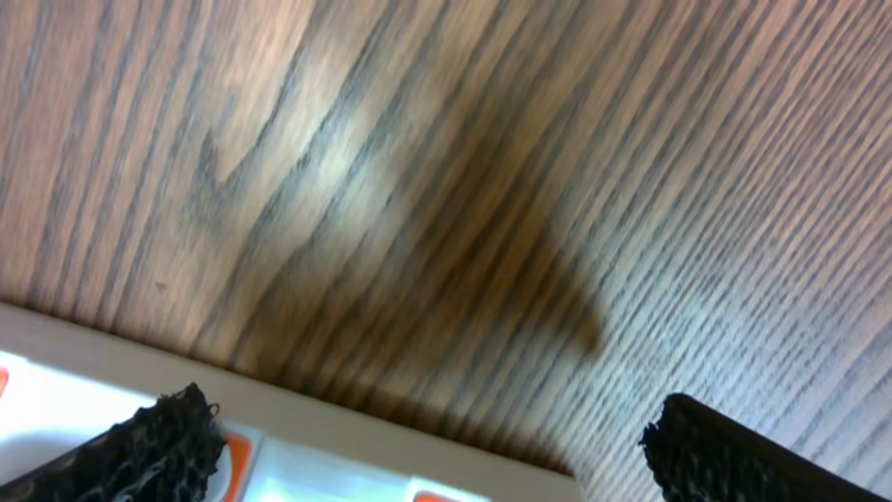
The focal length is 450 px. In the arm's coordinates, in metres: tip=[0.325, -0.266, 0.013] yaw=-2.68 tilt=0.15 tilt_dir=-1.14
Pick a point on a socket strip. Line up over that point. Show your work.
Socket strip: pixel (321, 439)
Spot straight below the gripper: (441, 364)
Offset right in the picture ≈ -0.027 m
Offset up in the picture ≈ -0.010 m
Picture right, in the arm's axes = (cos(yaw), sin(yaw)) = (cos(-2.68), sin(-2.68)) = (-0.895, -0.445)
Picture up, in the arm's axes = (-sin(yaw), cos(yaw)) = (0.445, -0.895)
Move = offset right × picture right + offset up × picture up = -0.027 × (-0.895, -0.445) + (-0.010) × (0.445, -0.895) = (0.020, 0.021) m
Goal = tip + move = (0.325, -0.266) + (0.020, 0.021) = (0.345, -0.245) m
Length of the move = √(0.020² + 0.021²) = 0.029 m
Lined up to begin with (within 0.02 m)? 0.029 ≥ 0.02, so no
